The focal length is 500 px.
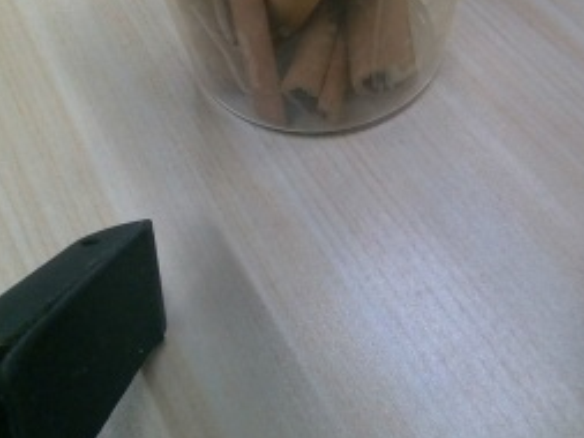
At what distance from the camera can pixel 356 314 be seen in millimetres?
97

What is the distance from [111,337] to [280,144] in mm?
58

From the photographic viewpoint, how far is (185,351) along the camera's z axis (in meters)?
0.10

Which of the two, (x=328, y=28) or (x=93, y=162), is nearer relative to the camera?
(x=328, y=28)

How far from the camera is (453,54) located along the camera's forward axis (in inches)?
4.82

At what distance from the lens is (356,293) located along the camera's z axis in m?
0.10

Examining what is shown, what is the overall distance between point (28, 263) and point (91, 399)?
50 mm

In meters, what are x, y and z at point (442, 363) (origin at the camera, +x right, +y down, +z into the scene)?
(0.028, 0.027, 0.091)

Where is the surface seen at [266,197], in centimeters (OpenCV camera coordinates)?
(-0.5, -0.5, 11.1)

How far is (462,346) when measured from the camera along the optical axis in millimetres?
92

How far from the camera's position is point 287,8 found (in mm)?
93

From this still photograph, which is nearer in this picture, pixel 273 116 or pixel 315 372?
pixel 315 372

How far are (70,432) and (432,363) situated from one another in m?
0.06

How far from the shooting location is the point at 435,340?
93 millimetres

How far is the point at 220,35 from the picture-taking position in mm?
103

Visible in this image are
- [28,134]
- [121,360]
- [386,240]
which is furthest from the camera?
[28,134]

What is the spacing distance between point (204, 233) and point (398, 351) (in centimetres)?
4.7

